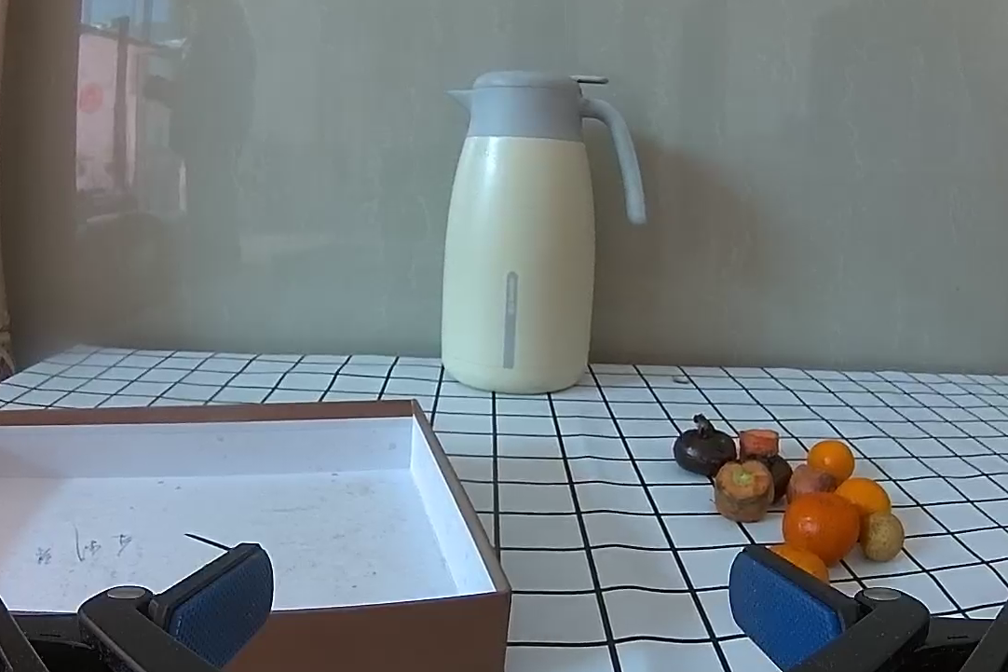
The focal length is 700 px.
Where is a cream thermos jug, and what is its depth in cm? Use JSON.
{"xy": [522, 237], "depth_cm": 56.8}
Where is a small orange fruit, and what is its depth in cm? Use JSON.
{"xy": [822, 523], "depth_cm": 33.7}
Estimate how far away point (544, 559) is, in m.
0.356
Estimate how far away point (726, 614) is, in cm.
30.9
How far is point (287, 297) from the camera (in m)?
0.712
